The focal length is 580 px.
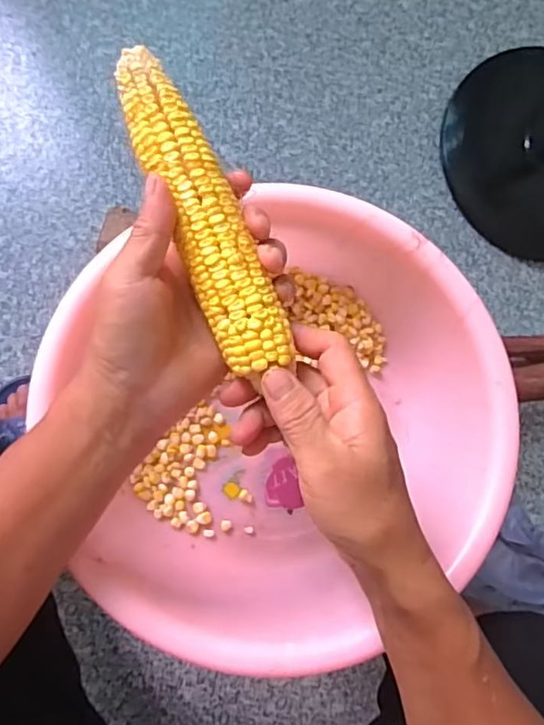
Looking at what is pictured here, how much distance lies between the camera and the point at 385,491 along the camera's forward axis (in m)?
0.30

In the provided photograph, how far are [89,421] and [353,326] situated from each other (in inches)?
9.69

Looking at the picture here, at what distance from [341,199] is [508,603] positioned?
2.374 feet

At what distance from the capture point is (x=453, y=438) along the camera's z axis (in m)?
0.43

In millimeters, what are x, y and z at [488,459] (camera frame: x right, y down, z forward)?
(150, 67, 399)

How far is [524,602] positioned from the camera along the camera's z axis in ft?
2.84

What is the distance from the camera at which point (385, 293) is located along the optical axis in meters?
0.47

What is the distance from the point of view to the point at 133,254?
30.5 centimetres

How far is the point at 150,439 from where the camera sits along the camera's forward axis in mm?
330

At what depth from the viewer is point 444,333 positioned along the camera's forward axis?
0.43m

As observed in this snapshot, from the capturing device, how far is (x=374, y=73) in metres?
0.95

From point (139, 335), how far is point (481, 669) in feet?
0.84

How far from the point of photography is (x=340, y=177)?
3.027ft

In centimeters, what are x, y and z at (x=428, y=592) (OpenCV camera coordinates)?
(8.2, 12.1, 30.3)

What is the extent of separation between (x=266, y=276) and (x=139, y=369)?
0.09 metres

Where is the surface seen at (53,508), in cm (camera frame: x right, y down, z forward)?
(-11.7, 7.8, 31.1)

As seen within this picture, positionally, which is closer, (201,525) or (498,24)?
(201,525)

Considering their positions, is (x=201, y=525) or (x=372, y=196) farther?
(x=372, y=196)

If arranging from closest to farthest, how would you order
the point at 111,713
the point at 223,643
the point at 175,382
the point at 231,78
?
the point at 175,382 < the point at 223,643 < the point at 111,713 < the point at 231,78

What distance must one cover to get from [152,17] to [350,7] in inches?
12.55

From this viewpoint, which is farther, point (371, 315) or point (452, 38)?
point (452, 38)

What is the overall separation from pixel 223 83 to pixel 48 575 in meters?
0.81

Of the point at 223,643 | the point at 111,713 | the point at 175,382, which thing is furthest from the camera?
the point at 111,713
